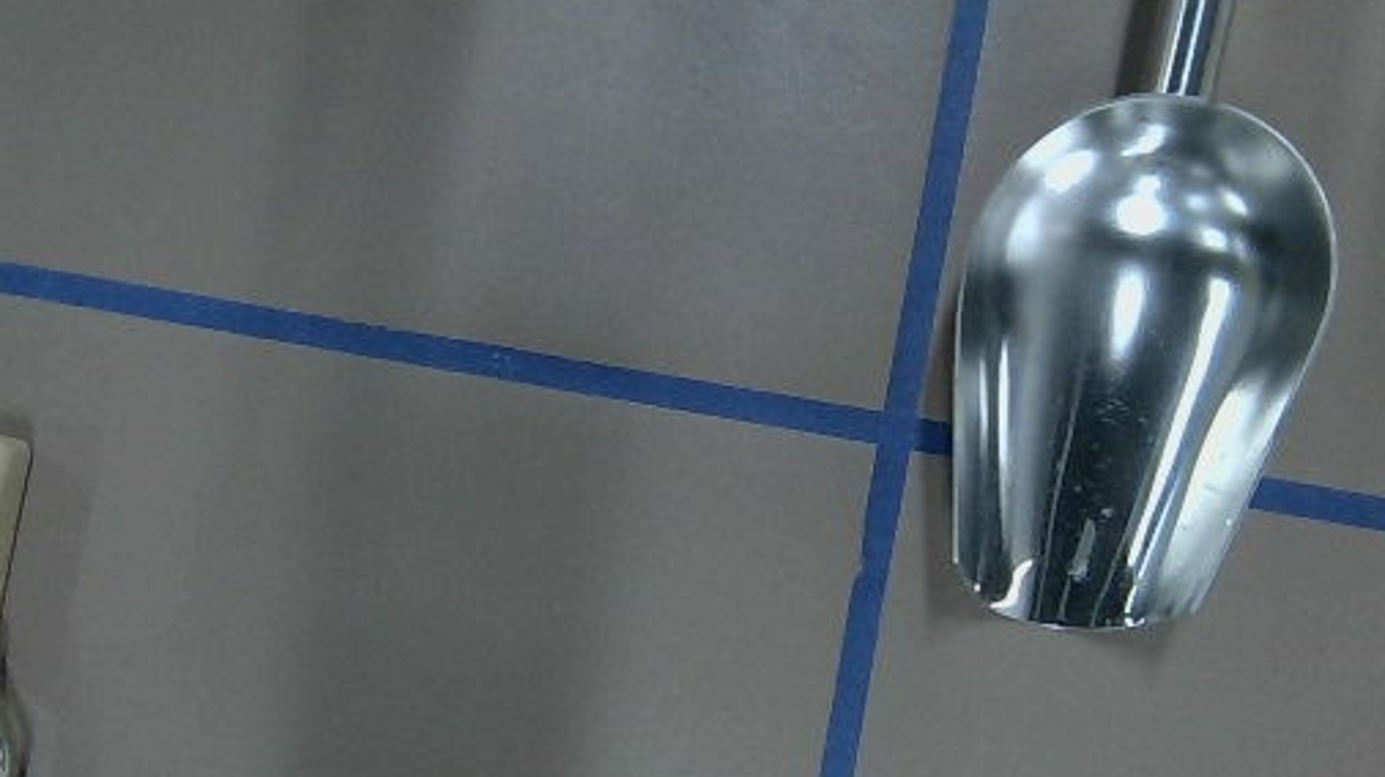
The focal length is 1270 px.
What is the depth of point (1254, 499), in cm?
37.4
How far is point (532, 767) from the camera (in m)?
0.381
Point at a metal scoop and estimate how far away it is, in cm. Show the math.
Location: (1142, 359)
Opposite edges: (1002, 181), (1329, 315)
Size in pixels = √((1329 - 1002)² + (315 - 181)²) = 353 px
Physical size ≈ 9.3 cm
Depth = focal length × physical size / size in pixels = 1270 × 9.3 / 353 = 33.5 cm
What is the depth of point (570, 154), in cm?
38.8
